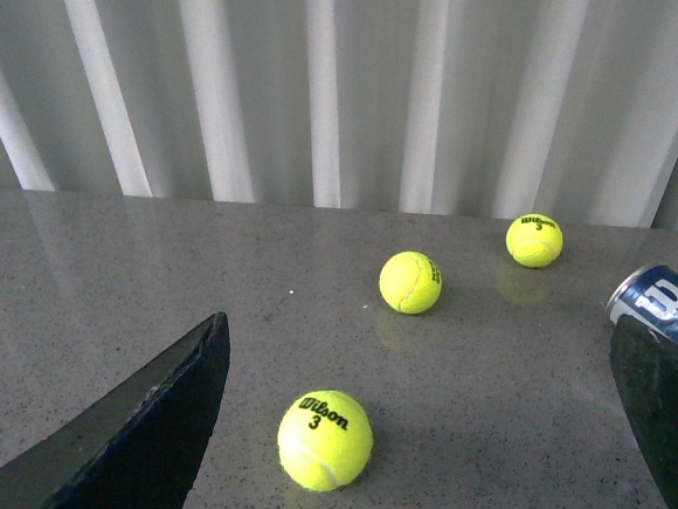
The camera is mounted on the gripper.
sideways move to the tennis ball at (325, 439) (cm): 4.1 left
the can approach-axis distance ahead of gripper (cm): 21.8
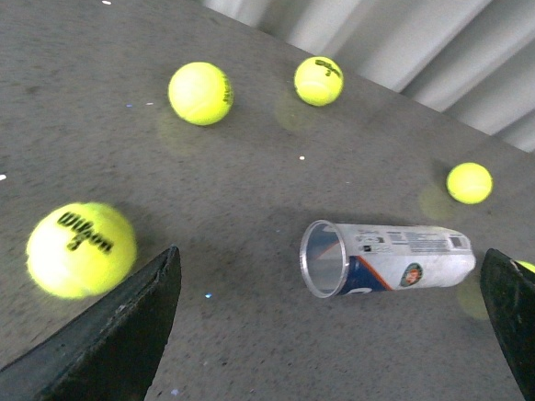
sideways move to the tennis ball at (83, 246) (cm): 14.5 left
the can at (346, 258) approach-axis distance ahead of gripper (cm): 17.8
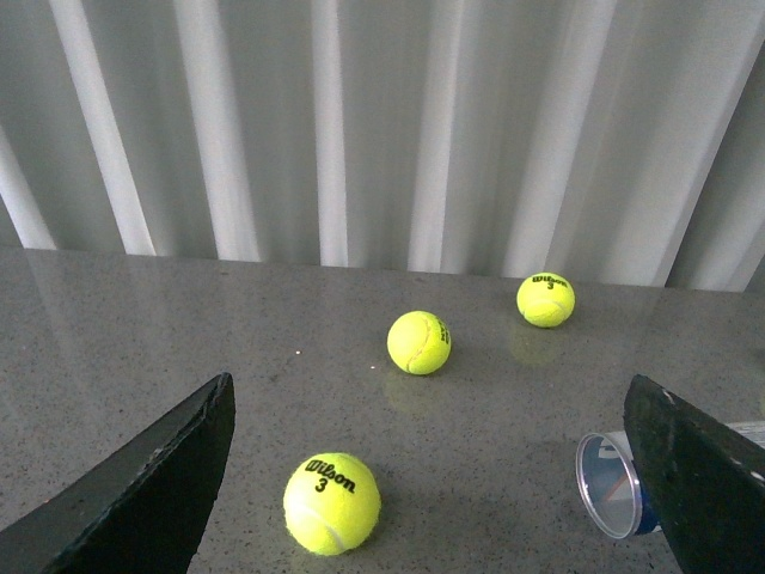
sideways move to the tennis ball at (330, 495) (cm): 4.2 left
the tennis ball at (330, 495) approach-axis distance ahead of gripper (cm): 12.8
